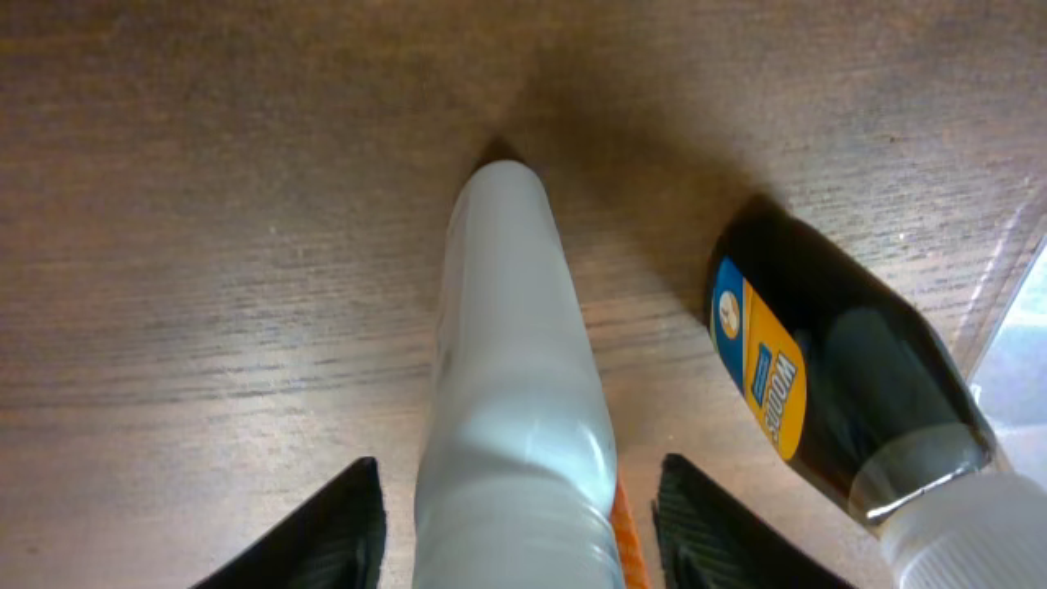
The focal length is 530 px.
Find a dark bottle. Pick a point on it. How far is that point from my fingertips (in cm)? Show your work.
Where the fingertips would meet: at (519, 483), depth: about 9.5 cm
Dark bottle: at (841, 368), depth: about 11.2 cm
Ahead = object depth - fingertip depth = 11.2 - 9.5 = 1.7 cm
Right of the fingertips: about 6.8 cm
Down from the fingertips: about -1.8 cm
Straight-line distance = sqrt(ahead^2 + right^2 + down^2) = sqrt(1.7^2 + 6.8^2 + (-1.8)^2) = 7.2 cm
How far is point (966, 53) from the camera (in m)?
0.14
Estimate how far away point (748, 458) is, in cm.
22.3
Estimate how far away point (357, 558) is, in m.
0.08
